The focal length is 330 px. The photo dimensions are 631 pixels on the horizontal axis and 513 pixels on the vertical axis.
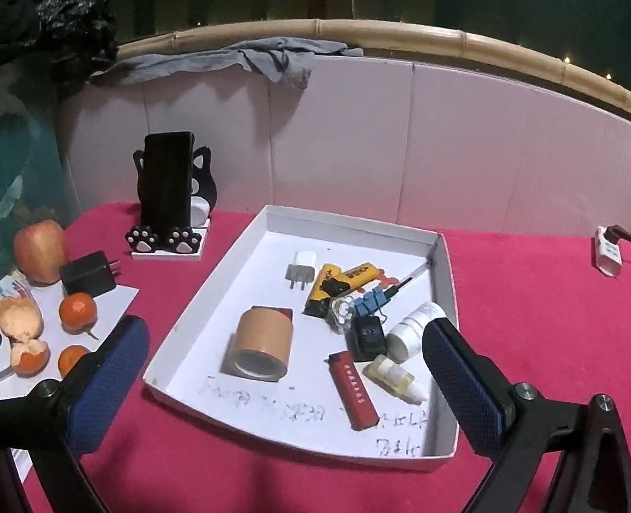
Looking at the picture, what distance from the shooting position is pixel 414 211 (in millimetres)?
506

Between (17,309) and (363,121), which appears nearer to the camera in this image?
(17,309)

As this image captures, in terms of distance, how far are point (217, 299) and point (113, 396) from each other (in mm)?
286

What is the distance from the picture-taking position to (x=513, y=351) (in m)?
0.314

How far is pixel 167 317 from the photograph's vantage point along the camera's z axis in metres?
0.338

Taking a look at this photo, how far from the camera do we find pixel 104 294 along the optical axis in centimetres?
35.0

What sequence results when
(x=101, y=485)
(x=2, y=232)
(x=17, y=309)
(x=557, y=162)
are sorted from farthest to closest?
(x=557, y=162) > (x=2, y=232) > (x=17, y=309) > (x=101, y=485)

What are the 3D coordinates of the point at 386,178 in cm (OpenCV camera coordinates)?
(10.7, -11.5, 47.7)

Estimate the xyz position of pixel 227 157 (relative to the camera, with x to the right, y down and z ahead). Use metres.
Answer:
(-0.131, -0.149, 0.468)

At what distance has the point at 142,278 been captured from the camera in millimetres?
381

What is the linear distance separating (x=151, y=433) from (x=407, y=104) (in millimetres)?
485

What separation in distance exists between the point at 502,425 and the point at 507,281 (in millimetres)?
414

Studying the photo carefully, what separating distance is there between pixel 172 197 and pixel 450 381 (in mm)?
415

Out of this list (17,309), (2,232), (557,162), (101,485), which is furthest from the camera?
(557,162)

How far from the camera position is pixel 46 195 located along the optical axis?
398mm

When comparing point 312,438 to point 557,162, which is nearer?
point 312,438

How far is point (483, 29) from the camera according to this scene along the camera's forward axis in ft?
1.580

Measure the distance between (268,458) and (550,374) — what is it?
30.3 centimetres

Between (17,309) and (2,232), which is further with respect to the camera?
(2,232)

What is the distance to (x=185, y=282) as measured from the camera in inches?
15.19

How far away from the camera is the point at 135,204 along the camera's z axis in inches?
20.49

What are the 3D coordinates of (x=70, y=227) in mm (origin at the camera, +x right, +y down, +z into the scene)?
(-422, -43, 457)

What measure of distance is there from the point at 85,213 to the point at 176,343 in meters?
0.391
